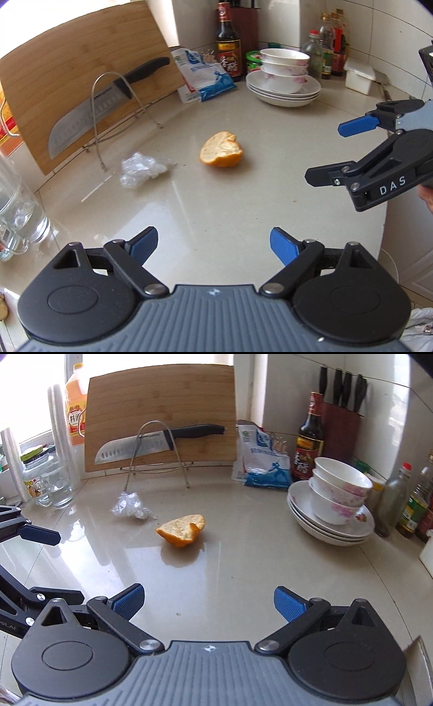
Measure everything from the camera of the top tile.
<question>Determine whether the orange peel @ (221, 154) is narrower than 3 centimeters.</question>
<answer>nope</answer>
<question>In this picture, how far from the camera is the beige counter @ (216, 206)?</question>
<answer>25.9 centimeters</answer>
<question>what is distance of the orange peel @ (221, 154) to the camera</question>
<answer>28.4 centimeters</answer>
